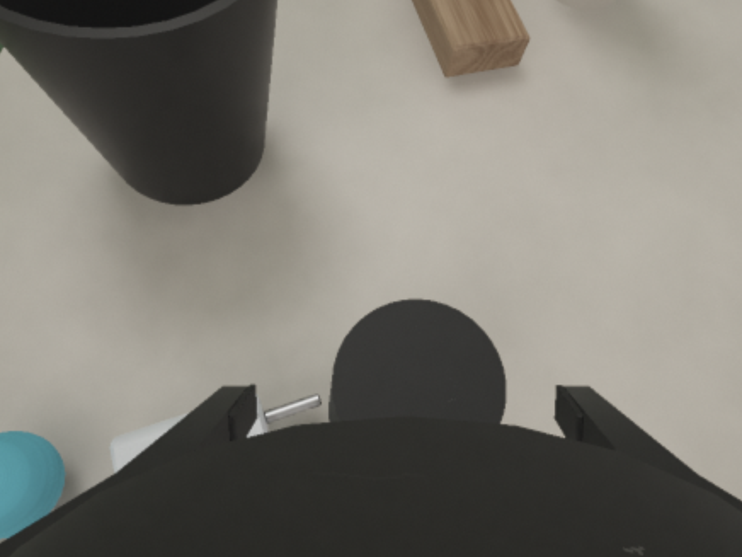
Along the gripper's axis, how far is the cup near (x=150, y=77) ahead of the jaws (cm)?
2 centimetres
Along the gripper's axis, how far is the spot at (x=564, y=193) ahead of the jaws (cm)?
12 centimetres
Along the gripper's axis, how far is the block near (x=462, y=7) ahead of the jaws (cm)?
15 centimetres
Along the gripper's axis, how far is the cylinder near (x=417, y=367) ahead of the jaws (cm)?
3 centimetres
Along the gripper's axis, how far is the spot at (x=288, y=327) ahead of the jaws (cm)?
7 centimetres
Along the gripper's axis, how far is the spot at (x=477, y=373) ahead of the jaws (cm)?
3 centimetres
